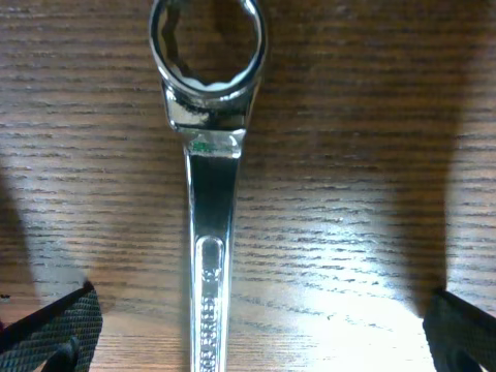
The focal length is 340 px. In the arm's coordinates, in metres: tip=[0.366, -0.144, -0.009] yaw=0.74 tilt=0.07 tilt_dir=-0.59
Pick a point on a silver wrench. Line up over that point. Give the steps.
Silver wrench: at (208, 109)
Spot straight below the gripper: (260, 300)
Gap right in the picture ~ -0.009 m
Gap up in the picture ~ 0.060 m
Picture right, in the arm's axes = (cos(yaw), sin(yaw)) = (cos(0.74), sin(0.74)) = (0.738, 0.674)
Picture up, in the arm's axes = (-sin(yaw), cos(yaw)) = (-0.674, 0.738)
Move = gap right * picture right + gap up * picture up = -0.009 * (0.738, 0.674) + 0.060 * (-0.674, 0.738) = (-0.047, 0.038) m
Goal = tip + move = (0.366, -0.144) + (-0.047, 0.038) = (0.319, -0.106) m
Length of the move = sqrt((-0.047)**2 + 0.038**2) = 0.060 m
Lined up before moving (within 0.02 m)? 0.060 >= 0.02, so no
